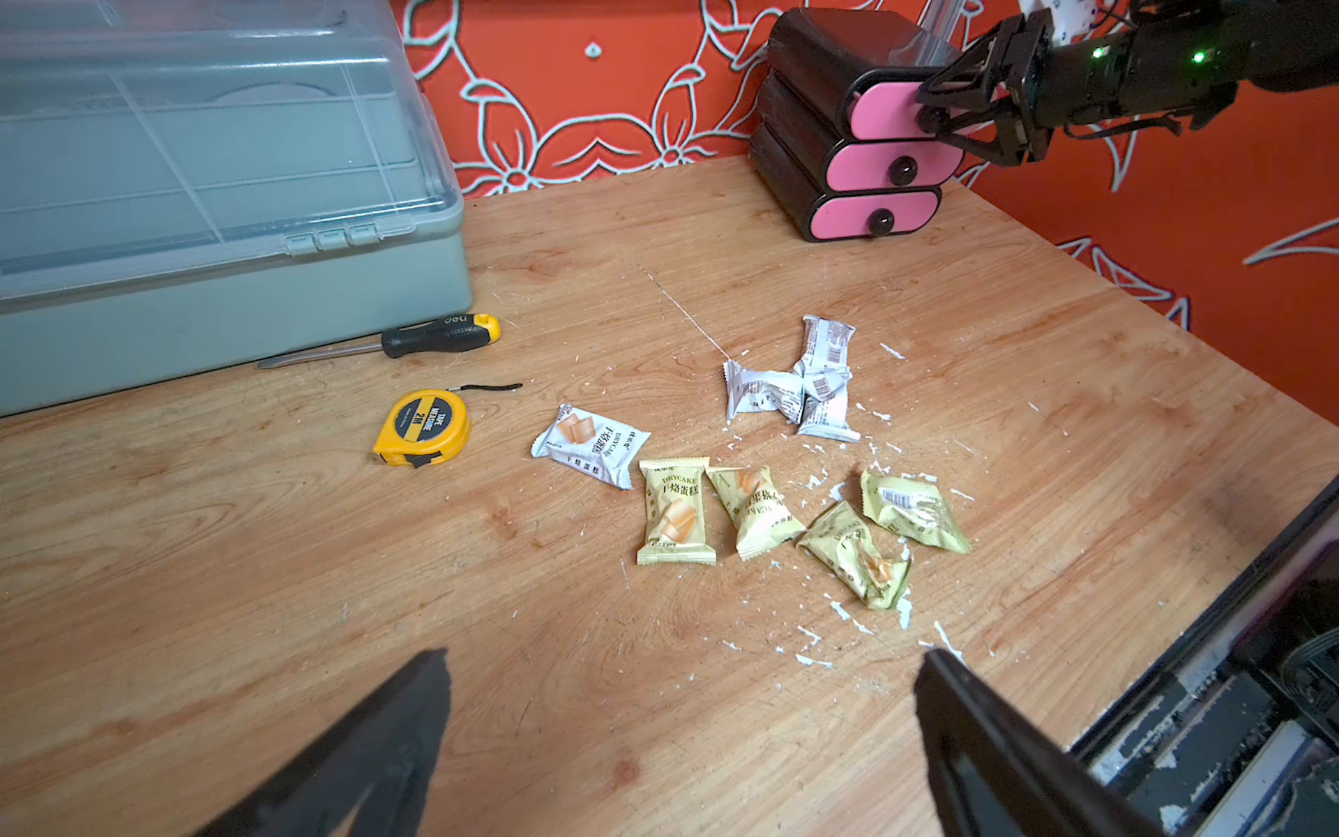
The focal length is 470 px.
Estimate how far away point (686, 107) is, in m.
0.665
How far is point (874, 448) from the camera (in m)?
0.406
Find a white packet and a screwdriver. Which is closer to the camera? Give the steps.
White packet: pixel (593, 443), depth ~ 36.6 cm
Screwdriver: pixel (462, 333), depth ~ 41.9 cm
Comparison: 36.6 < 41.9
Answer: white packet
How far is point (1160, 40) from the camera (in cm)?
33.2
